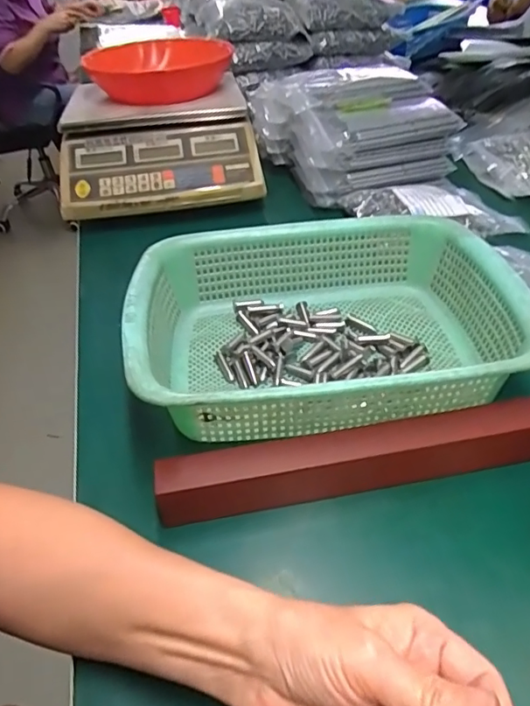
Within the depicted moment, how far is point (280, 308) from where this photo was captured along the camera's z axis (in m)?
0.49

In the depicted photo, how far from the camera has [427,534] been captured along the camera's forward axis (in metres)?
0.33

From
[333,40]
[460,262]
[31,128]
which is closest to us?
[460,262]

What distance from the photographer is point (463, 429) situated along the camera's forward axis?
33.8 cm

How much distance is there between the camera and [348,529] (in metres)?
0.34

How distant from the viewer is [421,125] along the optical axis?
624 millimetres

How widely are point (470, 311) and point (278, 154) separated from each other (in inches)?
16.13

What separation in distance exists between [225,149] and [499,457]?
0.51m

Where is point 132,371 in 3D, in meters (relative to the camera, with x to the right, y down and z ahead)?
(-0.084, 0.011, 0.328)

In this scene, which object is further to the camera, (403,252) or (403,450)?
(403,252)

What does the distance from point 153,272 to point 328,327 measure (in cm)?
16.4

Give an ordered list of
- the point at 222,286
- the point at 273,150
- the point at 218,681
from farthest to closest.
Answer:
the point at 273,150 → the point at 222,286 → the point at 218,681

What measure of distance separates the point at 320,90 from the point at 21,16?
1444 millimetres

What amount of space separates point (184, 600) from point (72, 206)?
20.25 inches

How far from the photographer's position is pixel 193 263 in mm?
473

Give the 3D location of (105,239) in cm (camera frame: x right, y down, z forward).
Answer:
(-20.0, -14.3, 64.2)

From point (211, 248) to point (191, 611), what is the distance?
312 millimetres

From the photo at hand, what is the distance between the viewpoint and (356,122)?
2.053 feet

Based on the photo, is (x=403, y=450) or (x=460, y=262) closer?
(x=403, y=450)

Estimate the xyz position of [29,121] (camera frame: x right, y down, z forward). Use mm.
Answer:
(-845, -832, 1831)

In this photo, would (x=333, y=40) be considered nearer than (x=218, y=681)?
No

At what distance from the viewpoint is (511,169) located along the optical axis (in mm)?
664

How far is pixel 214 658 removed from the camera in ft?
0.78
